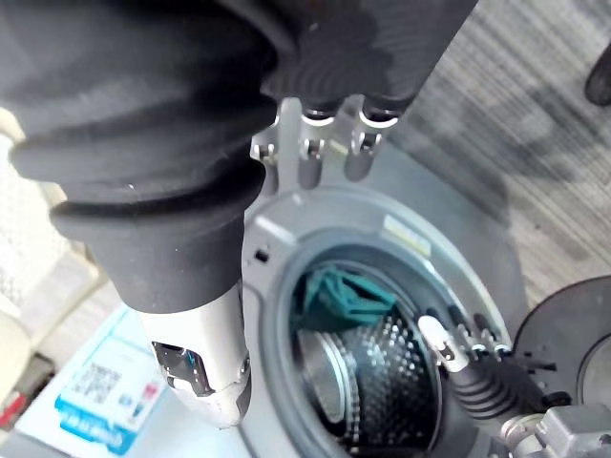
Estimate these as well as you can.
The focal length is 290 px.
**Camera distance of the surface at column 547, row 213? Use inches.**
25.4 in

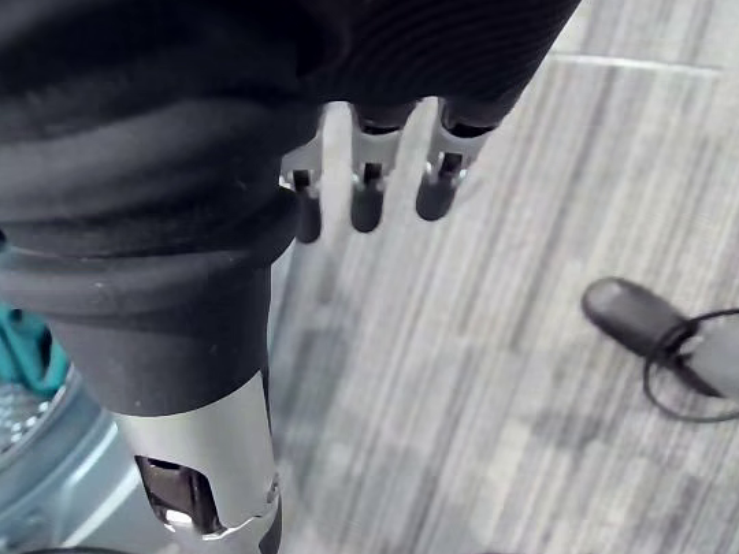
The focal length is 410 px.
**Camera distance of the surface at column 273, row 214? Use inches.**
2.7 in

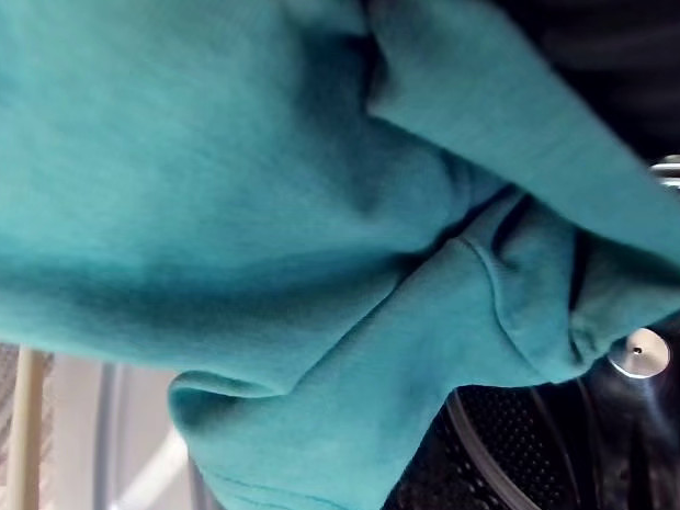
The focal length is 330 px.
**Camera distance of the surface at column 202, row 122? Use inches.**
2.9 in

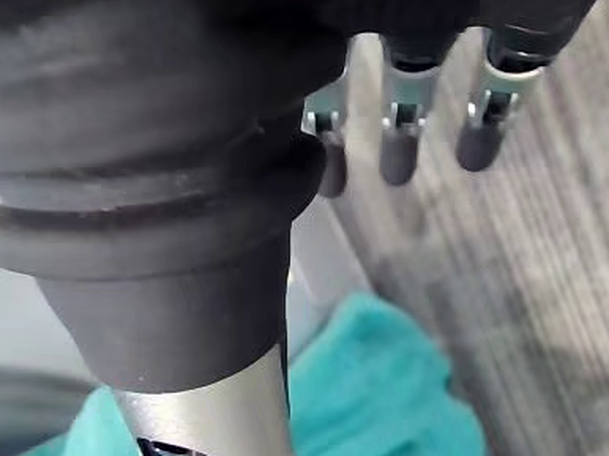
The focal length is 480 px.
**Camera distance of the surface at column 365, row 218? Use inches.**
20.2 in

